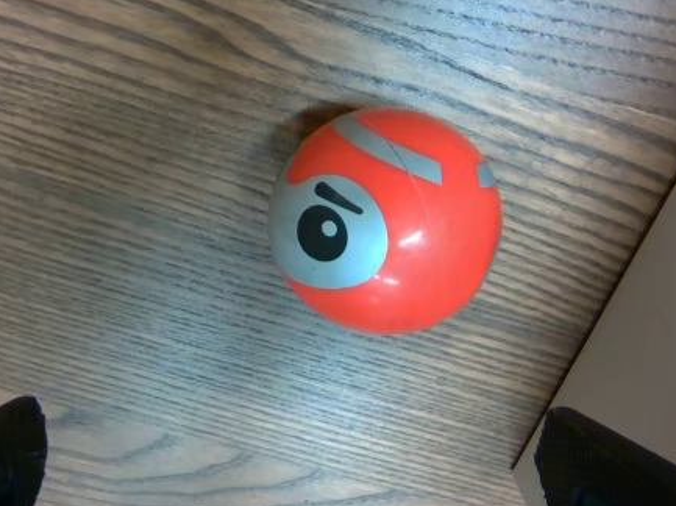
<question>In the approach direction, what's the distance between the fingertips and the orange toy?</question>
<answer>about 3 centimeters</answer>
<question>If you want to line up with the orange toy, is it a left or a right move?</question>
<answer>right</answer>
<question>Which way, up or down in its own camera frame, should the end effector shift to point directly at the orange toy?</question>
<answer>up</answer>
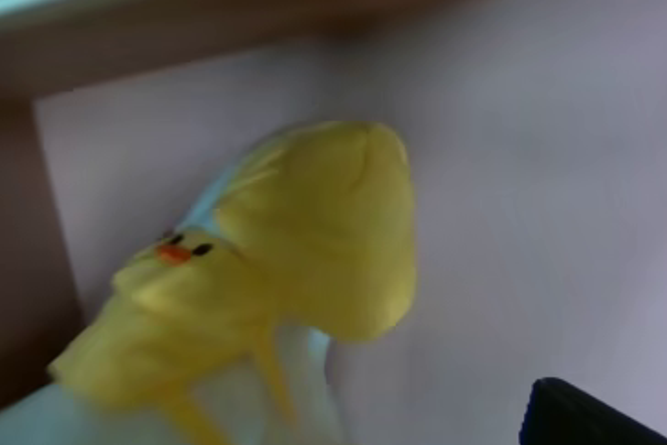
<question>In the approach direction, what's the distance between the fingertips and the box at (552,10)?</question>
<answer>about 8 centimeters</answer>
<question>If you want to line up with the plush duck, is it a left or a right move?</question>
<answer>left</answer>
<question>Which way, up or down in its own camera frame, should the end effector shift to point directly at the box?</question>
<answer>up</answer>
